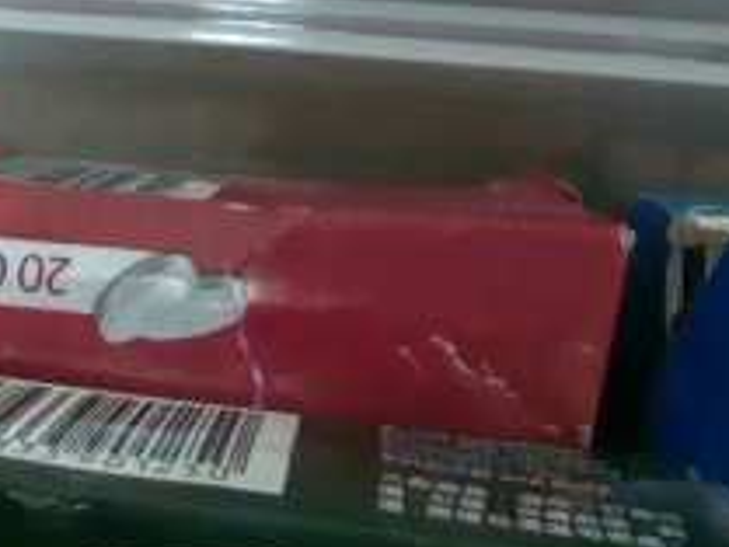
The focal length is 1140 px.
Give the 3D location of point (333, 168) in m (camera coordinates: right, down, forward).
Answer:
(-0.004, -0.011, 0.126)

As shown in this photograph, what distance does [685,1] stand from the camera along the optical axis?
0.122m

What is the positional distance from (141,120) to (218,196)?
0.038 metres

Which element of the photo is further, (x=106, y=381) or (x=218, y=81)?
(x=218, y=81)

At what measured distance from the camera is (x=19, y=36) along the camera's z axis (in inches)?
4.99

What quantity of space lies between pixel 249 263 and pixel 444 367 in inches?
0.71

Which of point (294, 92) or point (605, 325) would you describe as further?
point (294, 92)

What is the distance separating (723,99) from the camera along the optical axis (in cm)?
12.3

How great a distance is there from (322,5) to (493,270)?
45mm

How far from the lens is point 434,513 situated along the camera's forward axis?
0.242 ft

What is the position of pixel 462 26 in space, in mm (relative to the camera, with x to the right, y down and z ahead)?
(10, -26, 124)

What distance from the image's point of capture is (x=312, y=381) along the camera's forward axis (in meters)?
0.092

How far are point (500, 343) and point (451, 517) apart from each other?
0.022 metres

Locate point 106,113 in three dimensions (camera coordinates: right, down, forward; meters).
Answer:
(-0.029, -0.018, 0.127)

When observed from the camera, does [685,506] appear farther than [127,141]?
No

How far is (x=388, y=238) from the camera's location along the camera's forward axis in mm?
92

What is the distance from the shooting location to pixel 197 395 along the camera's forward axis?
0.302 feet

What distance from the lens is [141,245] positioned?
9.1 centimetres

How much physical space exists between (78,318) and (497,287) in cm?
3.4

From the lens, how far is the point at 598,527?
76 millimetres
